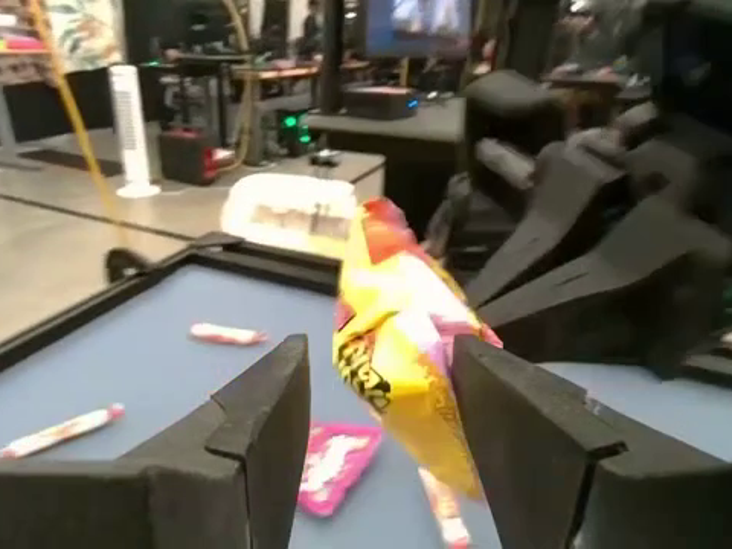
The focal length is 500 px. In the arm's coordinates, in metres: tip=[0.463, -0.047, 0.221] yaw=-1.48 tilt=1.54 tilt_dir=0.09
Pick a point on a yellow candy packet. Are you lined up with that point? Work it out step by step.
Yellow candy packet: at (404, 313)
Spot straight below the gripper: (380, 376)
Gap right in the picture ≈ 0.006 m
Gap up in the picture ≈ 0.011 m
Picture right, in the arm's axes = (cos(yaw), sin(yaw)) = (cos(-1.48), sin(-1.48)) = (0.091, -0.996)
Picture up, in the arm's axes = (-sin(yaw), cos(yaw)) = (0.996, 0.091)
Move = gap right × picture right + gap up × picture up = 0.006 × (0.091, -0.996) + 0.011 × (0.996, 0.091) = (0.012, -0.005) m
Goal = tip + move = (0.463, -0.047) + (0.012, -0.005) = (0.475, -0.052) m
Length of the move = √(0.012² + (-0.005)²) = 0.013 m
Lined up (within 0.02 m)? 0.013 < 0.02, so yes
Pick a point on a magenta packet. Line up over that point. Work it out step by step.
Magenta packet: at (343, 444)
Spot straight below the gripper: (380, 376)
Gap right in the picture ≈ 0.007 m, after correcting for the viewing angle (in raw pixels, the point is left of the landing spot)
Gap up in the picture ≈ 0.211 m, after correcting for the viewing angle (in raw pixels, the point is below the landing spot)
Picture right, in the arm's axes = (cos(yaw), sin(yaw)) = (cos(-1.48), sin(-1.48)) = (0.091, -0.996)
Picture up, in the arm's axes = (-sin(yaw), cos(yaw)) = (0.996, 0.091)
Move = gap right × picture right + gap up × picture up = 0.007 × (0.091, -0.996) + 0.211 × (0.996, 0.091) = (0.211, 0.012) m
Goal = tip + move = (0.463, -0.047) + (0.211, 0.012) = (0.674, -0.035) m
Length of the move = √(0.211² + 0.012²) = 0.211 m
Lined up already (within 0.02 m)? 0.211 ≥ 0.02, so no
